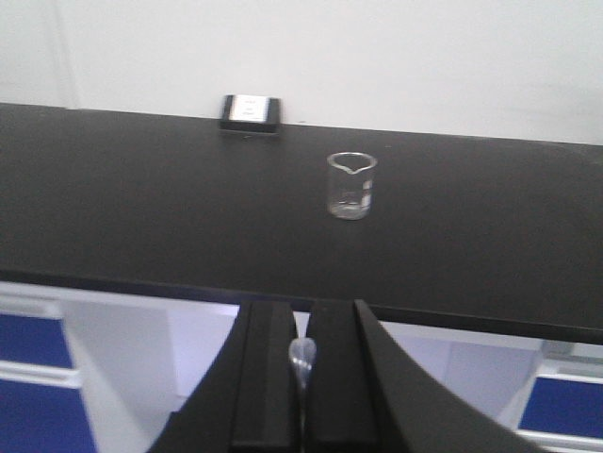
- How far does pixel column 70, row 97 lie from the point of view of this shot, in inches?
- Maybe 49.5in.
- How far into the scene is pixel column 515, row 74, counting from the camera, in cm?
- Close to 111.7cm.
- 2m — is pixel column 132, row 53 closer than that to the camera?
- yes
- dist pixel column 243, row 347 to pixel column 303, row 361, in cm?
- Close to 1.3cm.
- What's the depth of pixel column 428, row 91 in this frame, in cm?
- 115.8cm from the camera.
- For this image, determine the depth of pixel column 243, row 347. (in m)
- Around 0.098m.
